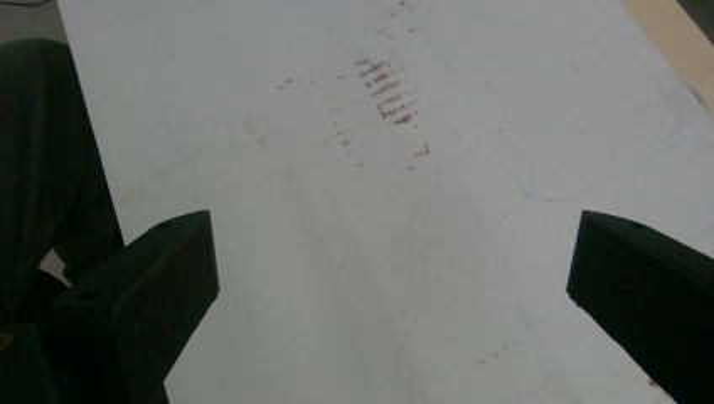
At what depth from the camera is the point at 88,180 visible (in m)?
0.407

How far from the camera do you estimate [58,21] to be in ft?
3.584

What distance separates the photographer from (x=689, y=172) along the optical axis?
1.030ft

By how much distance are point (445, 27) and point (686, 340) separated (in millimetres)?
336

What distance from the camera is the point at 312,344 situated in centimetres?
25.7

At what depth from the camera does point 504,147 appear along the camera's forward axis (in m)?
0.310

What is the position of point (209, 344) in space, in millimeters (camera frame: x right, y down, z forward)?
(-102, 99, 253)

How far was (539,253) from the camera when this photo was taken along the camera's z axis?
28.5 centimetres

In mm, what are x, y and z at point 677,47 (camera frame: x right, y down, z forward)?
(312, -149, 353)

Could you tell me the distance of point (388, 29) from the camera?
33.8cm

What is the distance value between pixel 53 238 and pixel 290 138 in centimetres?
30.2

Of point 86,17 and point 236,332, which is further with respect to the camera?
point 86,17

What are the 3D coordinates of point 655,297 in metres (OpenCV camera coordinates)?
(0.058, 0.019, 0.071)

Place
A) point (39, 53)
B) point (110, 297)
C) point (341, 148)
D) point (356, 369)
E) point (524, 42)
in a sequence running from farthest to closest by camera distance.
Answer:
1. point (39, 53)
2. point (524, 42)
3. point (341, 148)
4. point (356, 369)
5. point (110, 297)

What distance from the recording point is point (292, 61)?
0.322 metres

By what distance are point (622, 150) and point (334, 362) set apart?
0.299 m

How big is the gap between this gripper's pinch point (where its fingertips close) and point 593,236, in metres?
0.054

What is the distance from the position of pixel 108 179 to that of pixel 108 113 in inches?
2.30

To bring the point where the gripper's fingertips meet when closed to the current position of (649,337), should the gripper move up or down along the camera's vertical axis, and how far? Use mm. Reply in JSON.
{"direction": "down", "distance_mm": 21}

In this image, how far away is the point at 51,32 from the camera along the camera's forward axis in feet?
3.547

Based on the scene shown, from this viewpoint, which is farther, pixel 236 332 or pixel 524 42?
pixel 524 42

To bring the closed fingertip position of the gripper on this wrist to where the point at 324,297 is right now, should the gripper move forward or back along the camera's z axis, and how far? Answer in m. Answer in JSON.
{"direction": "forward", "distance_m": 0.154}

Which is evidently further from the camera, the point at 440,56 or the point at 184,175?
the point at 440,56

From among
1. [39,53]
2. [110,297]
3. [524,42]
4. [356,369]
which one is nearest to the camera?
[110,297]

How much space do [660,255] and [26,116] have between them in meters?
0.495

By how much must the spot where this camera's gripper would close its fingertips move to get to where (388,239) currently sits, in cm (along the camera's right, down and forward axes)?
(1.5, 2.3, 16.9)

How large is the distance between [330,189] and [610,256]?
0.223m
